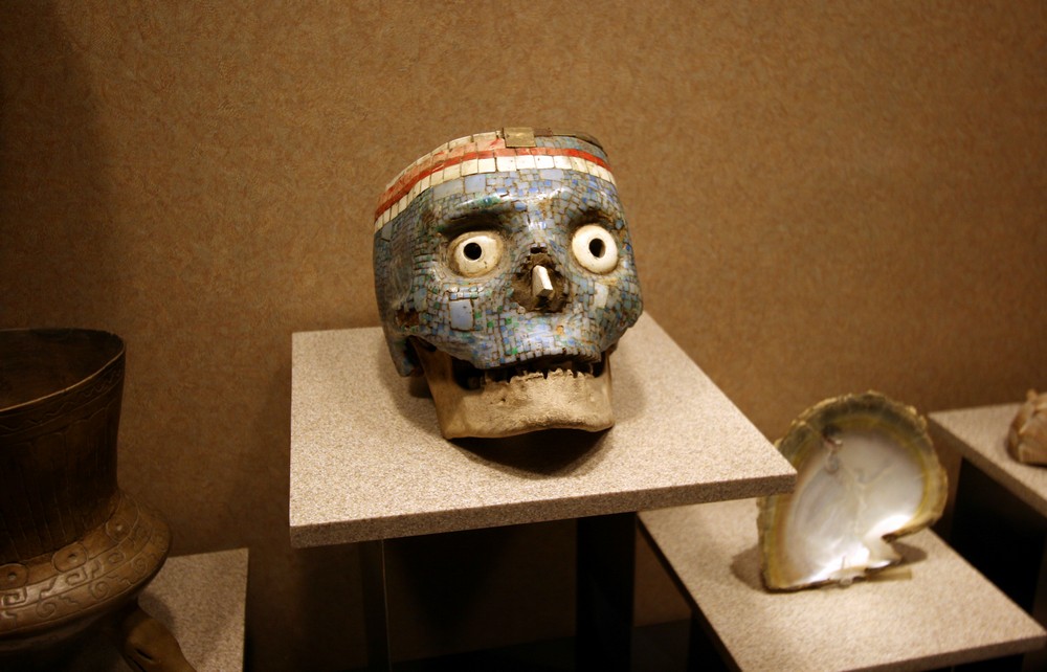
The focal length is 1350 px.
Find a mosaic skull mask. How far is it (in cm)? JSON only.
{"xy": [508, 280], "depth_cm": 78.1}
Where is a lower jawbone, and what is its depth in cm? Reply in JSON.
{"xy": [517, 396], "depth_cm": 77.9}
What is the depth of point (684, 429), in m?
0.847
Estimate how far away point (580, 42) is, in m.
0.989
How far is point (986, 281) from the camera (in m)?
1.162
